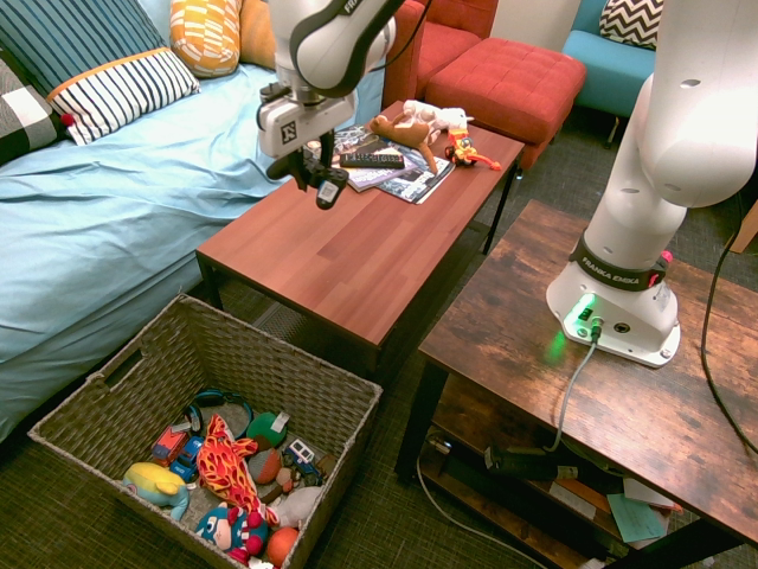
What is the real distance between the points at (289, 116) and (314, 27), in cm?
18.3
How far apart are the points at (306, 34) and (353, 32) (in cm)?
6.0
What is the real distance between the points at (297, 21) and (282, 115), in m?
0.130
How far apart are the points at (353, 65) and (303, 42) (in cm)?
6.6
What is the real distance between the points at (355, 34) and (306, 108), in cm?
21.0
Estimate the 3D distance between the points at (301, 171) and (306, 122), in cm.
8.9
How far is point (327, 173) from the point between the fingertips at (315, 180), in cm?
2.6
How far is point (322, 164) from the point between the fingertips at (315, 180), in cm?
3.3
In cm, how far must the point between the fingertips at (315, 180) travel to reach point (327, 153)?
5.8
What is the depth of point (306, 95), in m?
0.706
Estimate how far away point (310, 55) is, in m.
0.565
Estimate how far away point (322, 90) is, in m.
0.596
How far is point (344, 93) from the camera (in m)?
0.600
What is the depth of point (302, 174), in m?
0.817
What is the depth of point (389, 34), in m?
0.639
